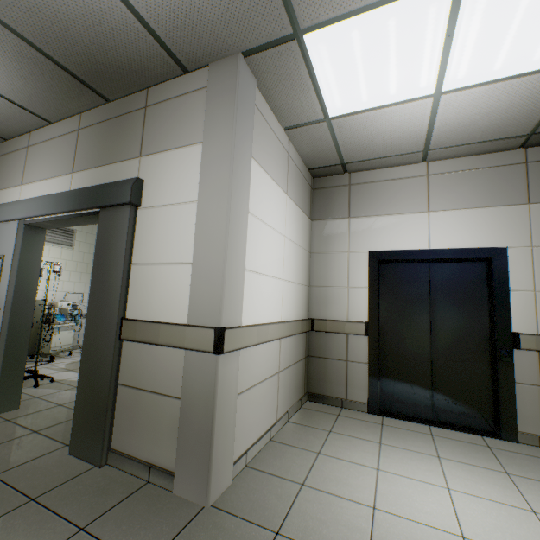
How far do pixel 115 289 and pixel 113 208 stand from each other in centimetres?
74

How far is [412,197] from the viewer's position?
3699 millimetres

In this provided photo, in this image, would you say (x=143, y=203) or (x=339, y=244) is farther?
(x=339, y=244)

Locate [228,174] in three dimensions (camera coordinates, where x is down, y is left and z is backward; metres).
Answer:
(-0.72, 0.31, -2.07)

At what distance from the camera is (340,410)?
360cm

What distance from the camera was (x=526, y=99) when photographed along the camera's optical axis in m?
2.53

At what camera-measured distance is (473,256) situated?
10.9 feet

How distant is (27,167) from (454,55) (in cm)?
458

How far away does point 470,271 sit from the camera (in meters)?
3.43

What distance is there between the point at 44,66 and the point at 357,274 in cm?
396

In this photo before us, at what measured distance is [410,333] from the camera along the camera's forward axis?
3598 millimetres

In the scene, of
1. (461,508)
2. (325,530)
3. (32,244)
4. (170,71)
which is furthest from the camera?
(32,244)

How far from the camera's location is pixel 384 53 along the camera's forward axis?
2132 millimetres

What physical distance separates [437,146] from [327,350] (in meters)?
2.92

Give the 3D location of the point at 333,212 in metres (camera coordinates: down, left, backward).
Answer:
(-0.85, -0.93, -4.11)

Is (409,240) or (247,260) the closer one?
(247,260)

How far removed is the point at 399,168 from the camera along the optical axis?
12.5 feet

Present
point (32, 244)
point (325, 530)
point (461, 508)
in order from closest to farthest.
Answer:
point (325, 530) → point (461, 508) → point (32, 244)

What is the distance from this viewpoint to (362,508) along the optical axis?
1870 mm

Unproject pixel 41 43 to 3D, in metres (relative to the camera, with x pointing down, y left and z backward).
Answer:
(-1.80, 1.82, -2.18)

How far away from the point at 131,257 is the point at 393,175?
346 cm

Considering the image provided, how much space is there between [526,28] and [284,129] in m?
2.02

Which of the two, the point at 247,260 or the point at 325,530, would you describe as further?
the point at 247,260
